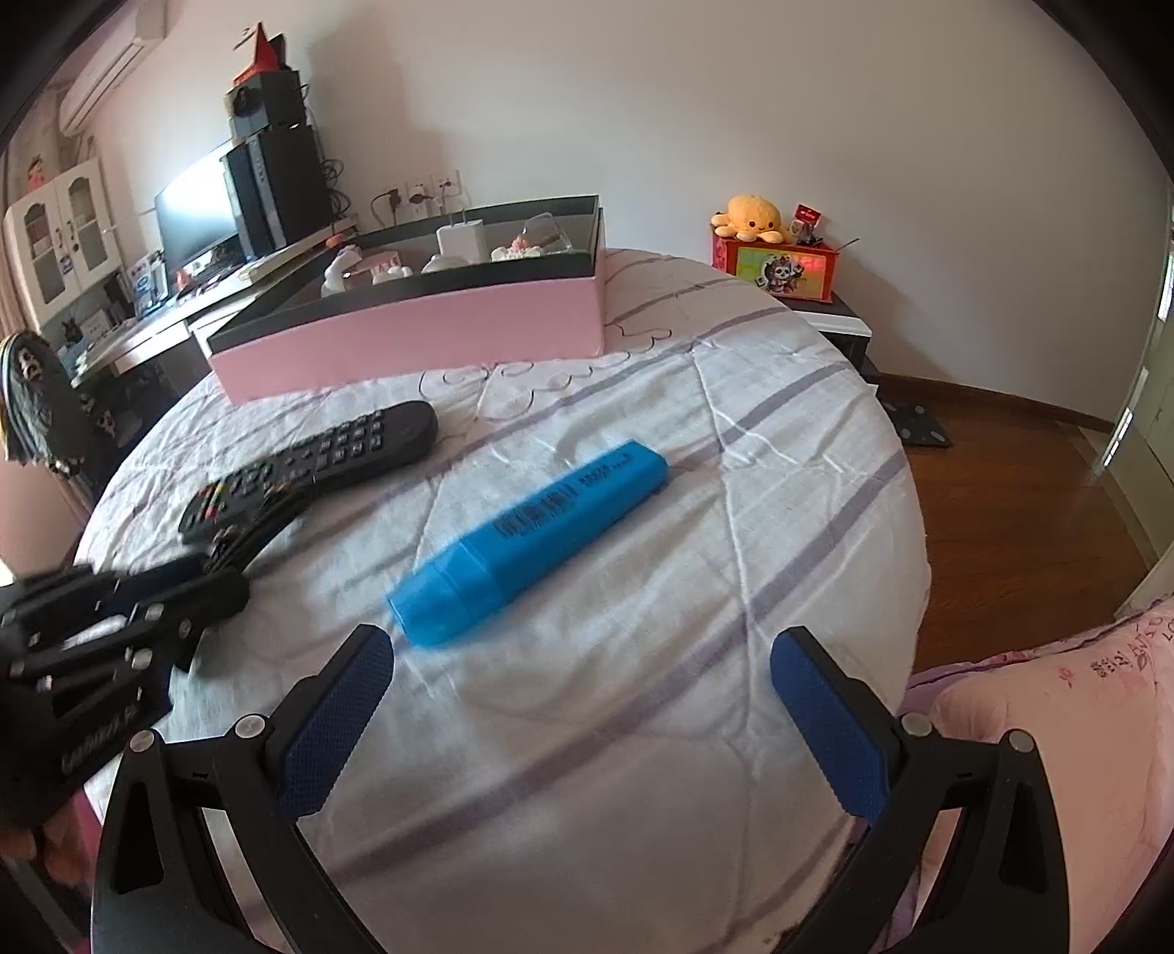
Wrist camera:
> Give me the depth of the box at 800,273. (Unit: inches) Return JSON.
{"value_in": 38.9}
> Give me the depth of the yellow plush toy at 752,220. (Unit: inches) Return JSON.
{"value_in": 36.3}
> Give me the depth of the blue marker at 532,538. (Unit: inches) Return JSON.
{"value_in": 5.3}
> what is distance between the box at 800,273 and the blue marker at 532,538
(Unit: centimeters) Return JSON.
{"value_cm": 121.9}
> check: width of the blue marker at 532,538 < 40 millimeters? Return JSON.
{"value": true}
